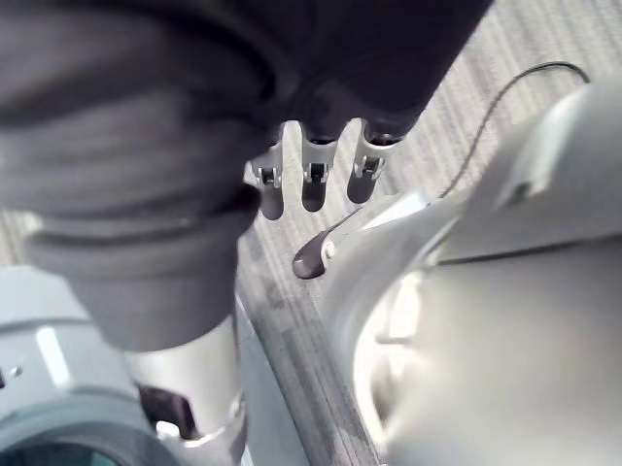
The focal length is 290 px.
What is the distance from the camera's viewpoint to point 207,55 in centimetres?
3.9

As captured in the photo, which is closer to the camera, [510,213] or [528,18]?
[510,213]

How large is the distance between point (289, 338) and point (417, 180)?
38.9cm

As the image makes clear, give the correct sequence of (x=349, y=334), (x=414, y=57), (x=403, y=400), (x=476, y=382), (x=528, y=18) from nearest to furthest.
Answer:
(x=414, y=57), (x=476, y=382), (x=403, y=400), (x=349, y=334), (x=528, y=18)

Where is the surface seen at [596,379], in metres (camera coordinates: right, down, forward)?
(0.063, 0.029, 0.061)

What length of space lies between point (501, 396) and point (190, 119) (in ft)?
0.306

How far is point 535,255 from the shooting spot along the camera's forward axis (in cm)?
7.8

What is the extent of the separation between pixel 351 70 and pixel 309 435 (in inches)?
25.91

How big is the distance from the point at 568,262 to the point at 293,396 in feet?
1.960

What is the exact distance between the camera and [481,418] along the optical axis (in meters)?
0.077

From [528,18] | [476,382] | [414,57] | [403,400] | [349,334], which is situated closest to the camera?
[414,57]

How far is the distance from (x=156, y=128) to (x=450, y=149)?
0.574 m

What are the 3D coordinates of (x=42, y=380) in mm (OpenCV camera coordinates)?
(-209, 109, 233)

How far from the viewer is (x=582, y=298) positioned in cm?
6.6

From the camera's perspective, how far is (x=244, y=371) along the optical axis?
47.8 cm

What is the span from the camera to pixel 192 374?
0.058m

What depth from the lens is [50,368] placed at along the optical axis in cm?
24.1

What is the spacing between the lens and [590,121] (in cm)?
7.9

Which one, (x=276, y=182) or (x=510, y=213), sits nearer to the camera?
(x=510, y=213)

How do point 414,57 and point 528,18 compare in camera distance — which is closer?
point 414,57

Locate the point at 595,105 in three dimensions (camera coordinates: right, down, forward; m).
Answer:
(0.085, -0.040, 0.083)

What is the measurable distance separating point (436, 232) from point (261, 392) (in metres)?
0.475

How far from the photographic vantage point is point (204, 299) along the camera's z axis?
0.055m
